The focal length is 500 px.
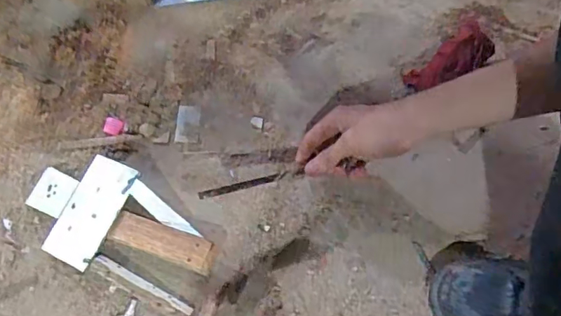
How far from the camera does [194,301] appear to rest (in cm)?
54.4

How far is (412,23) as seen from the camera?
72.4 cm

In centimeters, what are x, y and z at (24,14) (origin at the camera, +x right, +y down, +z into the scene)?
(-37.2, -20.9, 70.1)

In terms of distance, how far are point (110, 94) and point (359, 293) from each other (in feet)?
1.30

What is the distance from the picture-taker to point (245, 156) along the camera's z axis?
2.014ft

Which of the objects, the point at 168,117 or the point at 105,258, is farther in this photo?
the point at 168,117

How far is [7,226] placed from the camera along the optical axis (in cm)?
56.3

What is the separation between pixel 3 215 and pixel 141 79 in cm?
23.8

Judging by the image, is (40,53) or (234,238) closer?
(234,238)

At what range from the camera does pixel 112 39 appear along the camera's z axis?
667 millimetres

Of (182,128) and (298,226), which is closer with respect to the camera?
(298,226)

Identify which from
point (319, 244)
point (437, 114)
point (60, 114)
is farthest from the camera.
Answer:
point (60, 114)

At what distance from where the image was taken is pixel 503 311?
0.49 meters

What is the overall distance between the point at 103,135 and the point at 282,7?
31.5 centimetres

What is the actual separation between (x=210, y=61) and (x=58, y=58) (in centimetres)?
20.6

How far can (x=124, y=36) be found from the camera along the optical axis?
673 mm

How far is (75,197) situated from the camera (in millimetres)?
564

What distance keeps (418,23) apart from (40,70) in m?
0.53

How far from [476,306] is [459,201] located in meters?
0.14

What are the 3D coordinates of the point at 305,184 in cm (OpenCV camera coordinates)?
(3.0, 3.1, 59.8)

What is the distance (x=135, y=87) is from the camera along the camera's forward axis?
25.70 inches

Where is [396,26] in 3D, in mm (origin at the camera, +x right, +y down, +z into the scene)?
(165, -189, 719)

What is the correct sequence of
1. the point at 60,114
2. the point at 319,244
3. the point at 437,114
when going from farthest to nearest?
the point at 60,114, the point at 319,244, the point at 437,114
